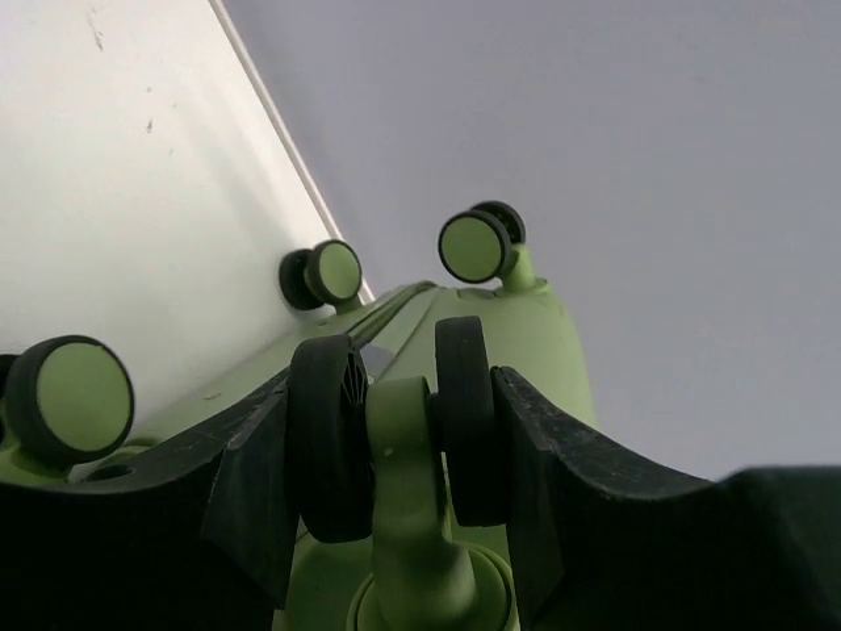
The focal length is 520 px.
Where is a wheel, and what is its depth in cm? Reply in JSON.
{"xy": [329, 452], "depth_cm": 11.0}
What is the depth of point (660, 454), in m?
0.71
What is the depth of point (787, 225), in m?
0.47
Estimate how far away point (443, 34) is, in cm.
43.3
